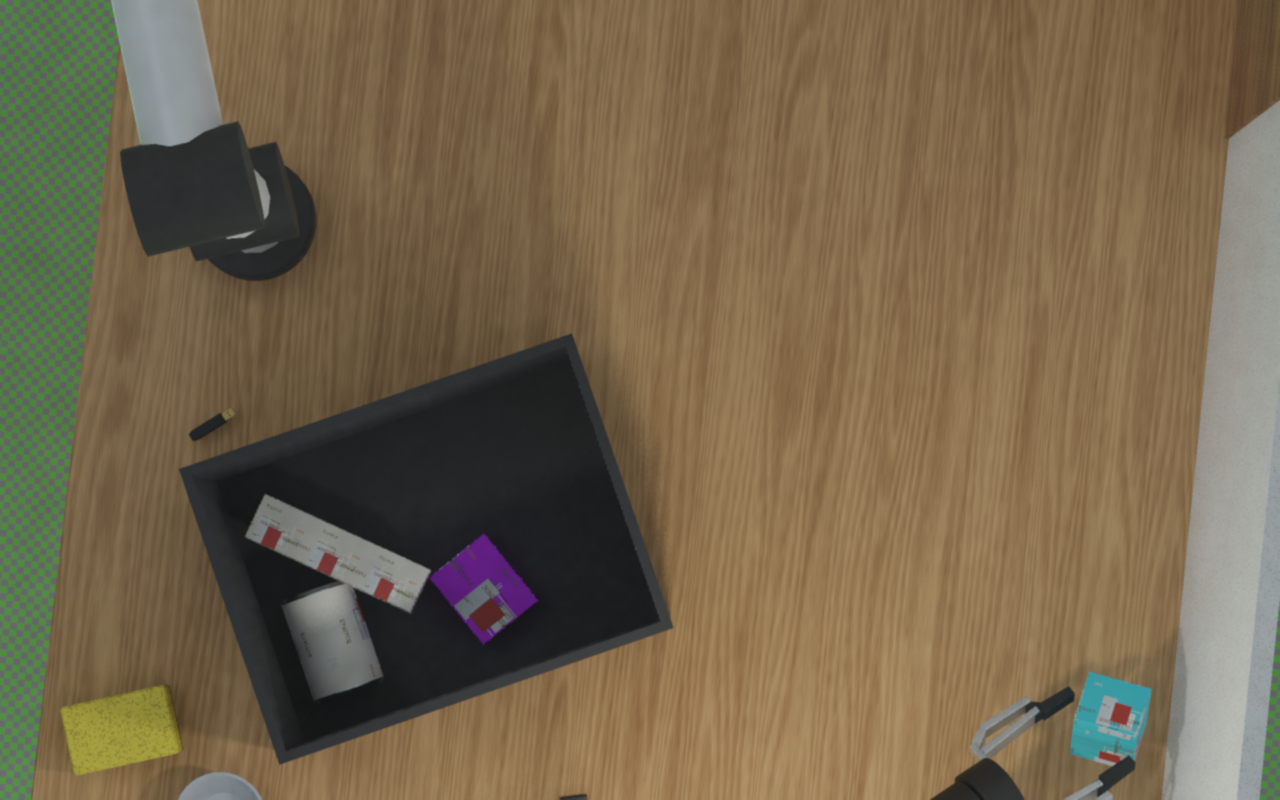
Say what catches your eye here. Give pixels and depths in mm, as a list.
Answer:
- can (332, 641): 3787 mm

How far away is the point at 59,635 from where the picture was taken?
12.677 ft

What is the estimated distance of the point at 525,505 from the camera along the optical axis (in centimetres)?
386.8

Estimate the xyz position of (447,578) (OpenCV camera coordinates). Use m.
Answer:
(-0.194, 0.180, 3.837)

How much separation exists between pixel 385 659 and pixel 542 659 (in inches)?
6.28

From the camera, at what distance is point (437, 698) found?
12.123ft

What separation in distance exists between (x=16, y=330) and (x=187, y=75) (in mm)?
1290

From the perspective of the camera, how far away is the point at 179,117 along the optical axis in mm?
3245

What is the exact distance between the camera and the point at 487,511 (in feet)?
12.689

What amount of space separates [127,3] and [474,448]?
0.761 m

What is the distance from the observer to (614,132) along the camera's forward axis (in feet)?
12.762

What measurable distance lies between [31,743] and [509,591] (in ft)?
2.888

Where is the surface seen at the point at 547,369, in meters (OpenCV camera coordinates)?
(-0.094, -0.031, 3.875)

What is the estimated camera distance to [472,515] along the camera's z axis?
12.688 ft

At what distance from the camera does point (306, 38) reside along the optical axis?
3.894 meters
